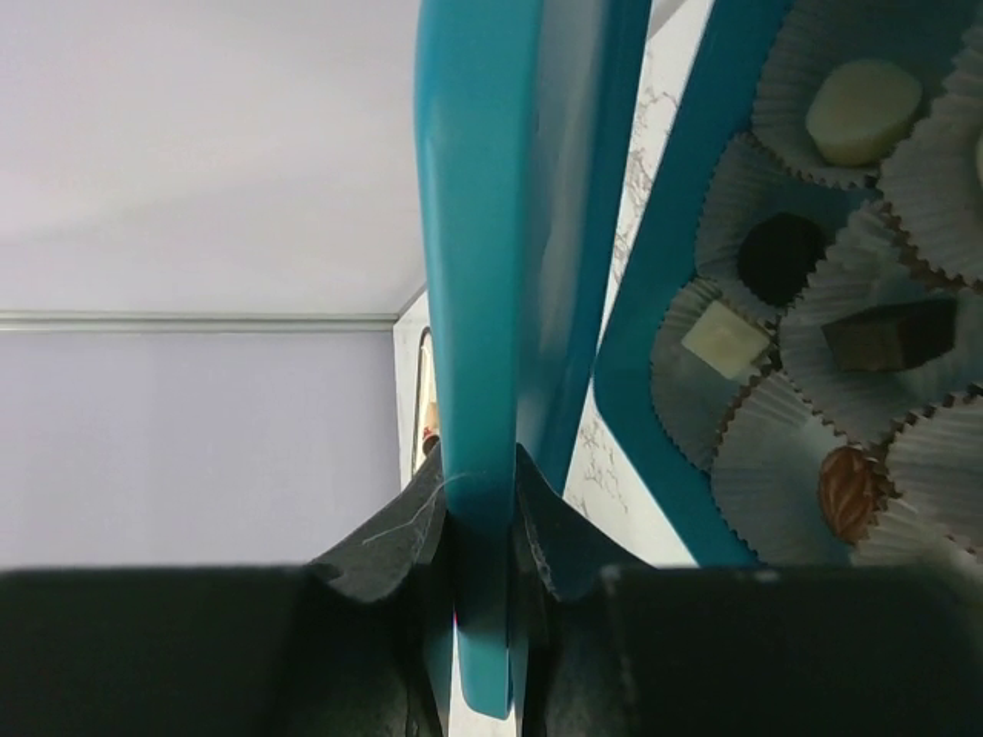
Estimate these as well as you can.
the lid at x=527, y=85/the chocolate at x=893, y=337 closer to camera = the lid
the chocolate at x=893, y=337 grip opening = 1.9 centimeters
